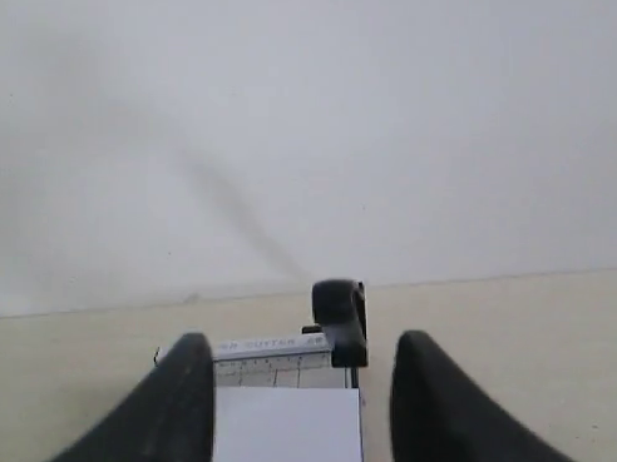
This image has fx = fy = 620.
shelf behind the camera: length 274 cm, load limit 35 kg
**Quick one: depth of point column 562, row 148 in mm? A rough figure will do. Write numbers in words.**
six hundred four millimetres

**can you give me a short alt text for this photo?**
gripper over a paper trimmer on a table

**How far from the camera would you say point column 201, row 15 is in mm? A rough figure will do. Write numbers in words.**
five hundred fifty-seven millimetres

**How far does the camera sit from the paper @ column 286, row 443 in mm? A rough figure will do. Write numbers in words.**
four hundred fifty-five millimetres

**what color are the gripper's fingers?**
the gripper's fingers are black.

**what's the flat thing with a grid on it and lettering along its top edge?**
it looks like a paper cutter.

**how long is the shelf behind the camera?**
the shelf is 274 cm long.

